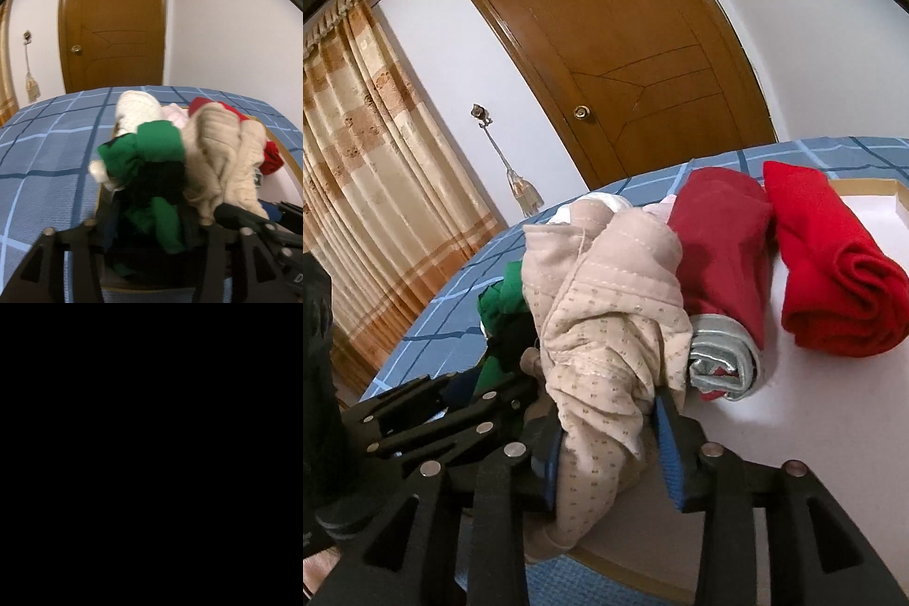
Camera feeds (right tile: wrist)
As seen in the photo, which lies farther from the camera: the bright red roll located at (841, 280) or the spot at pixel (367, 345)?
spot at pixel (367, 345)
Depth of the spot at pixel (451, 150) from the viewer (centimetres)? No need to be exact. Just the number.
101
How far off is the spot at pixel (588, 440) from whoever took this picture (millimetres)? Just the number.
79
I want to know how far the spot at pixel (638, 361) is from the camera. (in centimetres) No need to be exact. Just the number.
9
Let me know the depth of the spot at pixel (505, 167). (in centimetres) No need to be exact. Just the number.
113
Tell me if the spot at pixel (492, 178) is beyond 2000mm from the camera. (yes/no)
No
